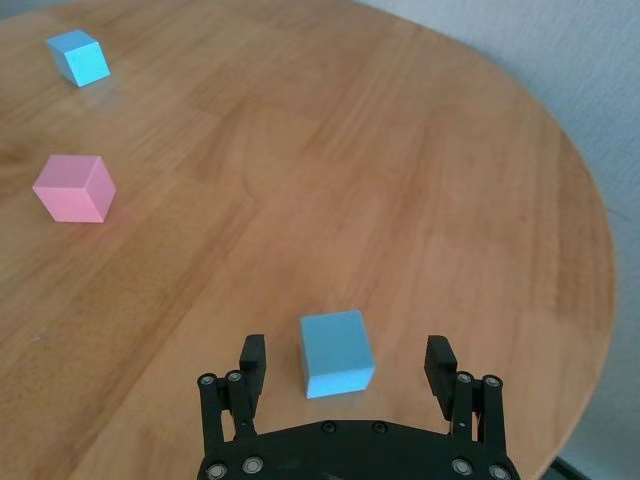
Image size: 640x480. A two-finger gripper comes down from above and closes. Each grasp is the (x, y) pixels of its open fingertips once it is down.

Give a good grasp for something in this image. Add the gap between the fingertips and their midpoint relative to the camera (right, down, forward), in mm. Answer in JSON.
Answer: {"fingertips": [[37, 203], [125, 199]], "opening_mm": 54, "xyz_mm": [-154, -26, 253]}

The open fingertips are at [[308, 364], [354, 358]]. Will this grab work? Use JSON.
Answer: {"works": false, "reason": "too_narrow"}

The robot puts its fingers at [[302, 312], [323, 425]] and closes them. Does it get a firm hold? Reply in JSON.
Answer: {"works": true}

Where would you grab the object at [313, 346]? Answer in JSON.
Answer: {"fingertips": [[279, 369], [382, 353]]}

